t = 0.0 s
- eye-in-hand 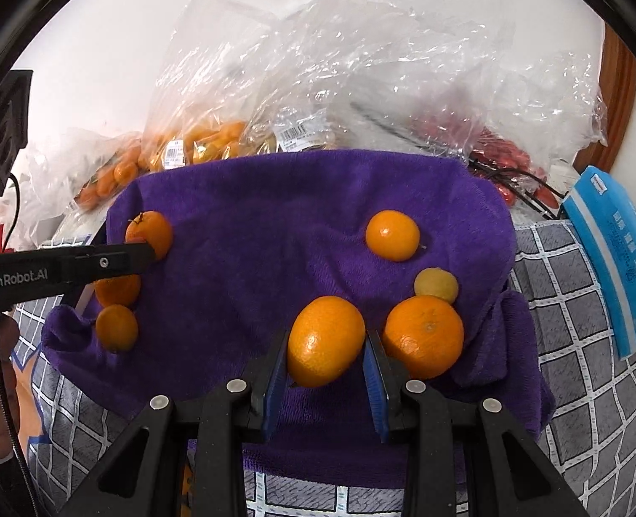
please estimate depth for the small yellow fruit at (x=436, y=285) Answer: 4.9 inches or so.
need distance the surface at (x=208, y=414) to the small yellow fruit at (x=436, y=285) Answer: Best guess: 4.7 inches.
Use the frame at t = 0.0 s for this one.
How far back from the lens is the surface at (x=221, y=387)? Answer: About 2.9 inches from the camera.
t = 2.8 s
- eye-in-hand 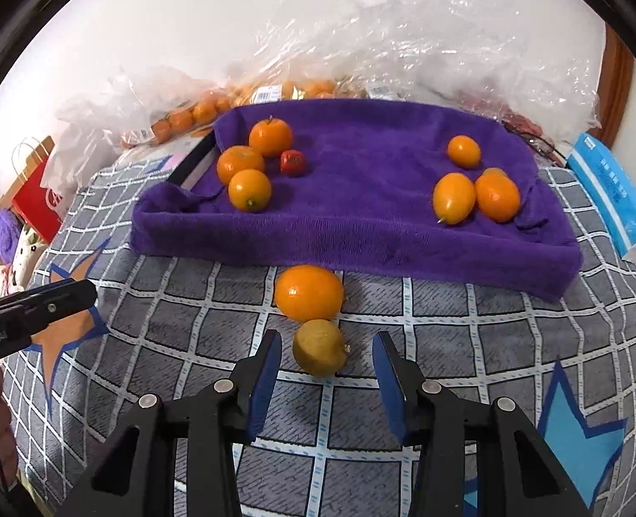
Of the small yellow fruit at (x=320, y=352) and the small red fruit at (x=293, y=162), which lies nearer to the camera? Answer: That's the small yellow fruit.
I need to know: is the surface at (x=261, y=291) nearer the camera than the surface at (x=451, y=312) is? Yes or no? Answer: No.
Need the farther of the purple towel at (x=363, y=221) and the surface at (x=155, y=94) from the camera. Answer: I'd go with the surface at (x=155, y=94).
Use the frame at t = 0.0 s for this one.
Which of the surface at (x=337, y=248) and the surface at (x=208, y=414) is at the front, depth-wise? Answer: Going with the surface at (x=208, y=414).
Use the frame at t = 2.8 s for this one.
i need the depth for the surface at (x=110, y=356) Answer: Looks like 5.2 inches.
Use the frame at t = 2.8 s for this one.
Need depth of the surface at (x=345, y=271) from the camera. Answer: The depth is 6.3 inches.
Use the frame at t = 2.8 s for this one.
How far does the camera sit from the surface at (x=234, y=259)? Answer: It's 6.6 inches away.
